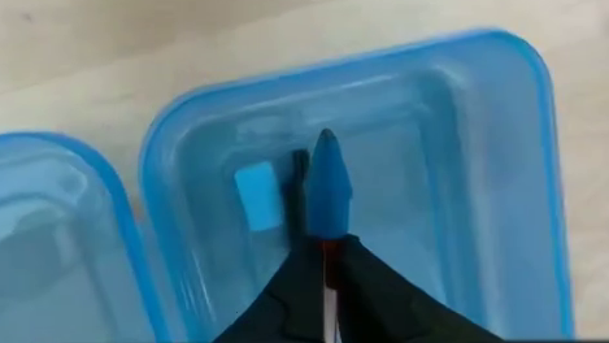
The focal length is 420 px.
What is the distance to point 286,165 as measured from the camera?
0.150m

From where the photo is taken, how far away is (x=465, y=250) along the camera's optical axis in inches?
6.87

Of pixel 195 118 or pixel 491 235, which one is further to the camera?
pixel 491 235

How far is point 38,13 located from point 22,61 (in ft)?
0.051

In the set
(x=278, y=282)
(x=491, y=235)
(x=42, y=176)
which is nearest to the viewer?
(x=278, y=282)

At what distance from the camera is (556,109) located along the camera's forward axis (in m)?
0.177

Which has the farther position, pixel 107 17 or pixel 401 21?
pixel 401 21

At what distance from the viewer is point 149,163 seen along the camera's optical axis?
13.7 cm

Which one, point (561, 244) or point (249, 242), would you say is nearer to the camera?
point (249, 242)

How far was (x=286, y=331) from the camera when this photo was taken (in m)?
0.060

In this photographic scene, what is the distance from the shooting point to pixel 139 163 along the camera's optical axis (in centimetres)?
13.7

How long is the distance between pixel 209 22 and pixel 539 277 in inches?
6.76

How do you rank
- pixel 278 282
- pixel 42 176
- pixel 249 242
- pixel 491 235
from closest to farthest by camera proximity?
pixel 278 282, pixel 42 176, pixel 249 242, pixel 491 235

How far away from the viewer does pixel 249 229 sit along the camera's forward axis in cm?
14.9

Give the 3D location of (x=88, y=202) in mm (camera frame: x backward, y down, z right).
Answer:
(-135, 10, -71)

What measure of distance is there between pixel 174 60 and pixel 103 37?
0.023 m

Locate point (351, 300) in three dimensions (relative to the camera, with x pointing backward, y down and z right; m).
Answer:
(-0.082, 0.025, 0.009)

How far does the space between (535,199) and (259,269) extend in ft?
0.390

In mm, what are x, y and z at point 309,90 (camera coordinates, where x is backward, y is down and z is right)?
(-149, -28, 1)

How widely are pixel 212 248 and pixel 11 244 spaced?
65mm

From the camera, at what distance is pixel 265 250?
0.153 m

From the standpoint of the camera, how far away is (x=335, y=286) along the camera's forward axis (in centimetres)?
9.1

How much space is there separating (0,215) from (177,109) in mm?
66
